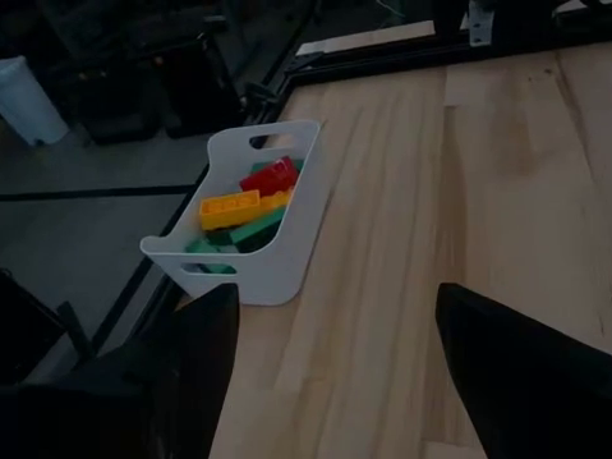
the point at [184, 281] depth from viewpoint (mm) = 395
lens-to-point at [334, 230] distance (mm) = 439
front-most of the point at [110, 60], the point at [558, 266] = point at [558, 266]
